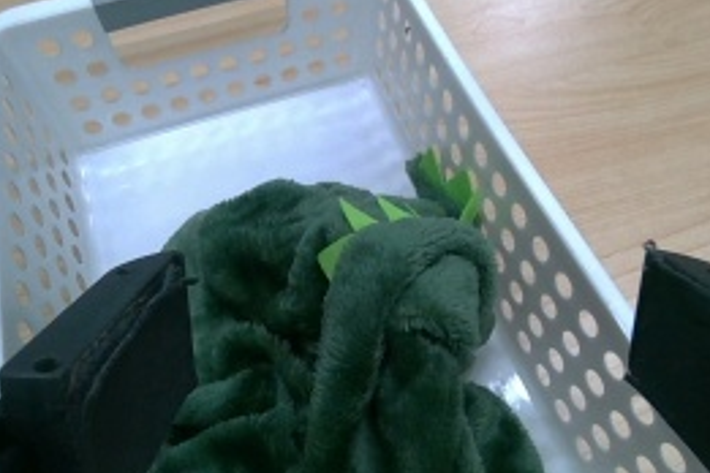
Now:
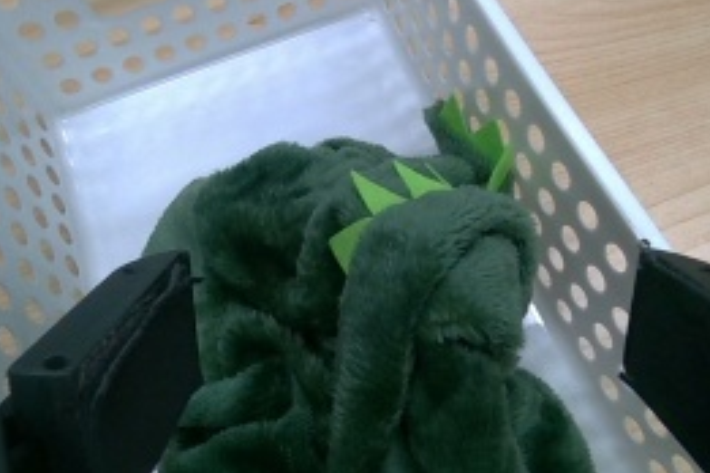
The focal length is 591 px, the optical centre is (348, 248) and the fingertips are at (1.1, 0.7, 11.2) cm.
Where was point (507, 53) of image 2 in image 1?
[476, 112]
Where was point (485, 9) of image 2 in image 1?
[458, 75]
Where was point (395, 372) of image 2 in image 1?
[368, 357]
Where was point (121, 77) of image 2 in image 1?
[138, 122]
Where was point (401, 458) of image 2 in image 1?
[370, 437]
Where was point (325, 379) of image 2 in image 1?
[307, 377]
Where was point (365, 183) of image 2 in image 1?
[351, 209]
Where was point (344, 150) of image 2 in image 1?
[334, 189]
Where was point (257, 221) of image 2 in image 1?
[255, 241]
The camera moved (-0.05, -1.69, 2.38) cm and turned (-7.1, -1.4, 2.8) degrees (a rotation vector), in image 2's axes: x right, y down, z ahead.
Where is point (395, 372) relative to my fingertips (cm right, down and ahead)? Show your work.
Match in image 1: (368, 357)
Lens distortion: small
Corrected for the turn = (368, 357) rotated by (7.1, 1.4, -2.8) degrees = (386, 281)
Parallax in y = 281 - 372 = -91 px
Pixels from centre = 281 - 248 = 33 px
Depth = (focal length × move down - pixels from centre × move ahead) / parallax = (591 × (-1.69) - 33 × 2.38) / (-91) = (-998.79 - 78.54) / (-91) = -1077.33 / (-91) = 11.8 cm
Right of the camera = (x - centre x) × depth / focal length = (395 - 348) × 11.8 / 591 = 0.9 cm
Down from the camera = (y - centre y) × depth / focal length = (372 - 248) × 11.8 / 591 = 2.5 cm
Offset = (right, down, depth) - fingertips = (0.9, 2.5, 11.8) - (1.1, 0.7, 11.2) = (-0.2, 1.8, 0.6) cm
If I closed now, would that point be between the fingertips? no
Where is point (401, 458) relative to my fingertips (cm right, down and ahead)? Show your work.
Match in image 1: (370, 437)
Lens distortion: small
Corrected for the turn = (370, 437) rotated by (7.1, 1.4, -2.8) degrees = (391, 358)
Parallax in y = 358 - 458 = -100 px
Pixels from centre = 358 - 248 = 110 px
Depth = (focal length × move down - pixels from centre × move ahead) / parallax = (591 × (-1.69) - 110 × 2.38) / (-100) = (-998.79 - 261.8) / (-100) = -1260.59 / (-100) = 12.6 cm
Right of the camera = (x - centre x) × depth / focal length = (401 - 348) × 12.6 / 591 = 1.1 cm
Down from the camera = (y - centre y) × depth / focal length = (458 - 248) × 12.6 / 591 = 4.5 cm
Offset = (right, down, depth) - fingertips = (1.1, 4.5, 12.6) - (1.1, 0.7, 11.2) = (0.0, 3.8, 1.4) cm
If I closed now, would that point be between the fingertips? no
